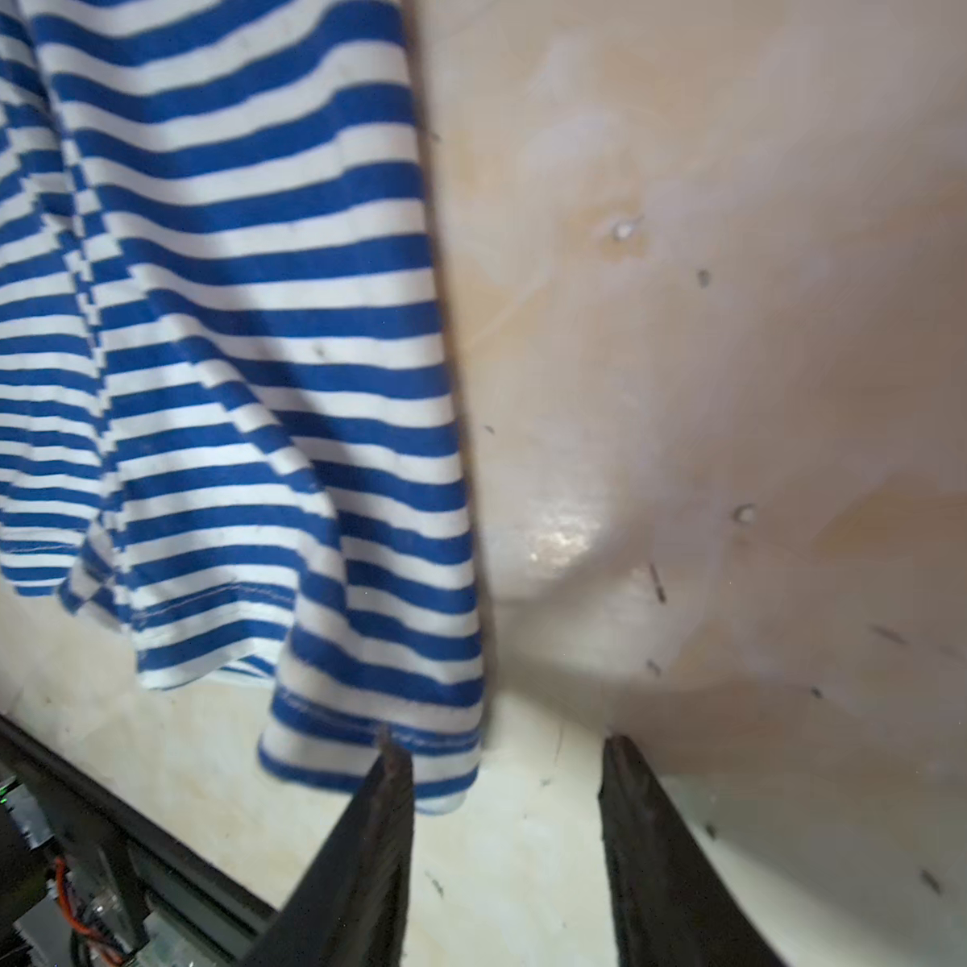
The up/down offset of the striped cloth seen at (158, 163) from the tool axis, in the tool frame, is 3.5 inches up.
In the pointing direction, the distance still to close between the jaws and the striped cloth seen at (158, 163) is 2.1 inches.
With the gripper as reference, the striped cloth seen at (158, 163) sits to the left.
